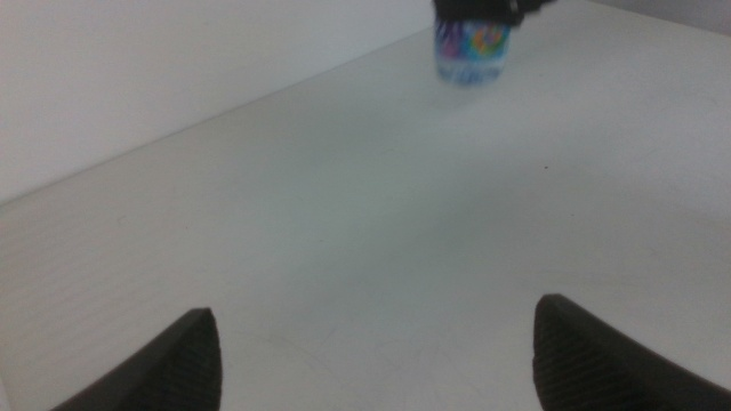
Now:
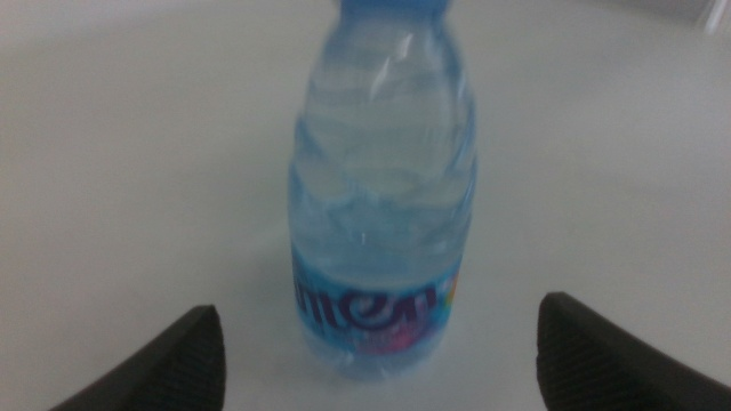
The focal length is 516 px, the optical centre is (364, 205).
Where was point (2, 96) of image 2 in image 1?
[258, 136]
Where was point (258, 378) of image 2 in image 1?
[439, 329]
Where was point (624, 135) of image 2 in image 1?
[728, 159]
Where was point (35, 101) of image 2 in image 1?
[279, 139]
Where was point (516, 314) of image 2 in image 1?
[608, 302]
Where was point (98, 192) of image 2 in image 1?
[331, 208]
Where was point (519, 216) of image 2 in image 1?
[622, 231]
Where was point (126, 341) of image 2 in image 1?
[364, 303]
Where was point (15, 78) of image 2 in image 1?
[262, 121]
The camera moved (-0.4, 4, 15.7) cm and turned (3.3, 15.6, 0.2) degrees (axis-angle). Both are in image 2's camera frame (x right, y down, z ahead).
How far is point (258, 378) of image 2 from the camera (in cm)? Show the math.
Match in image 1: (439, 329)
Lens distortion: small
With the camera's turn undone = (439, 329) rotated by (-3.3, -15.6, -0.2) degrees = (298, 361)
Shift in x = 298 - 258 = 40 px
Pixels from centre = 298 - 364 = -66 px
Depth = (focal length · move right - pixels from centre · move ahead) / shift = (516 · (-0.4) - (-66) · 15.7) / 40 = (-206.4 - (-1036.2)) / 40 = 829.8 / 40 = 20.7 cm
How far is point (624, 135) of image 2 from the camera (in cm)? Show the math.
Match in image 1: (728, 159)
Lens distortion: small
With the camera's turn undone = (728, 159) rotated by (-3.3, -15.6, -0.2) degrees = (547, 192)
Shift in x = 547 - 624 = -77 px
Pixels from centre = 547 - 364 = 183 px
Depth = (focal length · move right - pixels from centre · move ahead) / shift = (516 · (-0.4) - 183 · 15.7) / (-77) = (-206.4 - 2873.1) / (-77) = -3079.5 / (-77) = 40.0 cm
